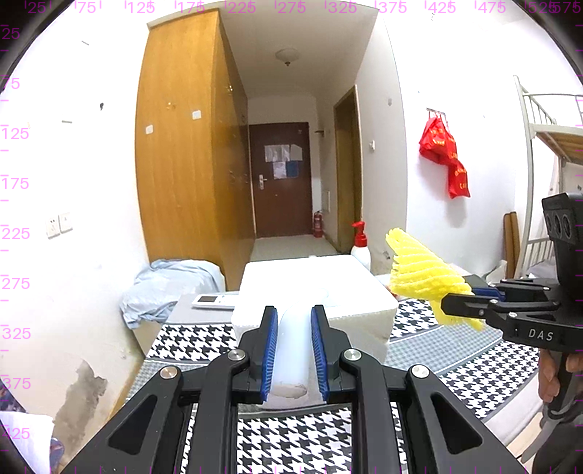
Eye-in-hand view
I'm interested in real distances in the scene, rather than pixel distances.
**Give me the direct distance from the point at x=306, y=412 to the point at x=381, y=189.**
177.1cm

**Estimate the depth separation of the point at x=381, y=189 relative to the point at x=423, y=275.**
152.2cm

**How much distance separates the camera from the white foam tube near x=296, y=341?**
11.3cm

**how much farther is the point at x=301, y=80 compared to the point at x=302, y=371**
245.1cm

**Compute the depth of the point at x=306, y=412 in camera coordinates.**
24.6cm

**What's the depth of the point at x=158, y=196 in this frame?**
127.1cm

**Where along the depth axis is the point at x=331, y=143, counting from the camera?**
282.7cm

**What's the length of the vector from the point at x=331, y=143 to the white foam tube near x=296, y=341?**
318.4cm

